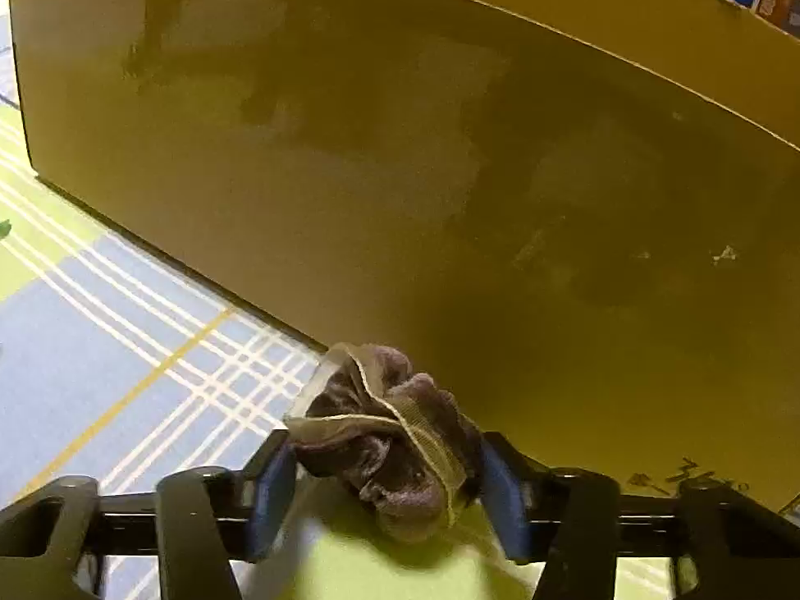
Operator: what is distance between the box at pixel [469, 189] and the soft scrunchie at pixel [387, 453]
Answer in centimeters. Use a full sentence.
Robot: The Euclidean distance from the box at pixel [469, 189] to the soft scrunchie at pixel [387, 453] measures 6.4 cm.
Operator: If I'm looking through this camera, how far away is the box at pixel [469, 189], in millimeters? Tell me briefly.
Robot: The box at pixel [469, 189] sits 145 mm from the camera.
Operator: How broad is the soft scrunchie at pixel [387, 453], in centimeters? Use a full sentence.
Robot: The span of the soft scrunchie at pixel [387, 453] from edge to edge is 3.0 cm.
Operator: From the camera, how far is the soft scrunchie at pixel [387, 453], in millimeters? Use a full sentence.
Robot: In camera coordinates, the soft scrunchie at pixel [387, 453] has a depth of 130 mm.
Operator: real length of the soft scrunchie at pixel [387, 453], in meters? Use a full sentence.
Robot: At its longest, the soft scrunchie at pixel [387, 453] measures roughly 0.045 m.
